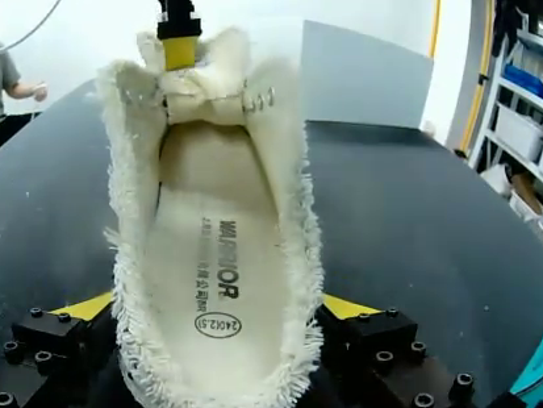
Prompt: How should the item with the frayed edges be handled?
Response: Hold it gently but firmly by its sides, taking care not to snag or pull the loose threads.

Prompt: Camera-to-shoe located at (216, 387) range?
Response: 76 mm.

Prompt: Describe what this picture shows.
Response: A cream shoe with frayed edges and a printed insole is held up close to the camera above a dark table, with black and yellow gripper parts around it and shelves in the background.

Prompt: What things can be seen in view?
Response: A cream shoe, black and yellow gripper parts, a dark table, a grey panel, shelves with boxes, and part of a person at the left edge.

Prompt: Taking 400 mm as the threshold, is the spot at pixel (416, 274) beyond it from the camera? Write 1 for yes and 0 for no.
Response: 0

Prompt: What is the depth value of the spot at pixel (441, 307)?
Response: 144 mm.

